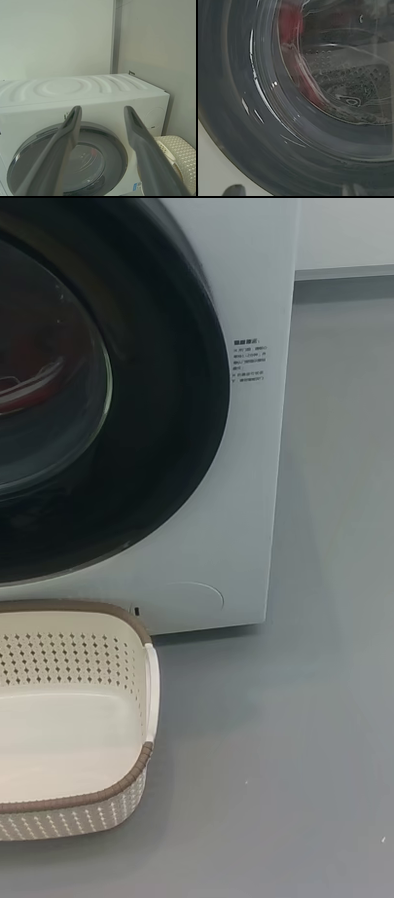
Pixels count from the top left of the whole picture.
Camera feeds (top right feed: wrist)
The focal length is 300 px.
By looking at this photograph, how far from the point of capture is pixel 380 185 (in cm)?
40.4

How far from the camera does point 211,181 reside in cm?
44.8

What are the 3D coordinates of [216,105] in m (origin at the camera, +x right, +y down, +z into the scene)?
(-0.097, 0.010, 0.371)

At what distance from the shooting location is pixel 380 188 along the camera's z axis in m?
0.403

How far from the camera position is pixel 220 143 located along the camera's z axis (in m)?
0.375

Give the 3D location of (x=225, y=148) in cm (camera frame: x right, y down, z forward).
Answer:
(-9.0, 6.4, 37.6)

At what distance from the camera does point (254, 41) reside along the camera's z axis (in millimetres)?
385

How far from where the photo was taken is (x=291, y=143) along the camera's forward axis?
429 mm

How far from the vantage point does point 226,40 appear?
0.369m

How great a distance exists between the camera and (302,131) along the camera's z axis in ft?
1.440

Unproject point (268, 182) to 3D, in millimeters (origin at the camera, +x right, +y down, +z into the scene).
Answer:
(-37, 115, 397)

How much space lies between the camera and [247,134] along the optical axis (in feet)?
1.287

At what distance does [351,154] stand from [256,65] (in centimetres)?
18.2
